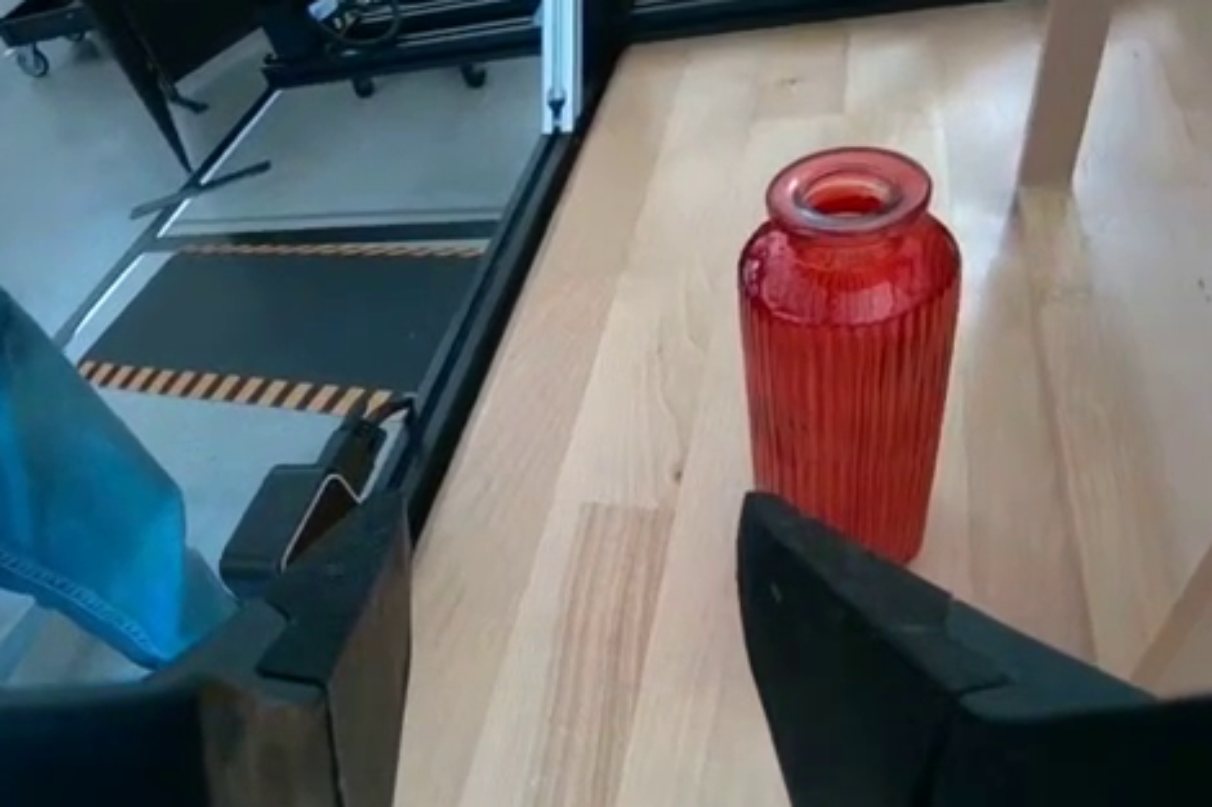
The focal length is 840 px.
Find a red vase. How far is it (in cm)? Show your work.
Pixel: (852, 328)
Endpoints: (743, 355), (952, 355)
Size in the image = 952 - 743 = 209 px
Physical size ≈ 5.0 cm
Depth = focal length * physical size / size in the image = 840 * 5.0 / 209 = 20.1 cm
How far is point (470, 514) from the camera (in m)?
0.33
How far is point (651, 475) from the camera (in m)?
0.32
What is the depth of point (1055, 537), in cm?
25.6
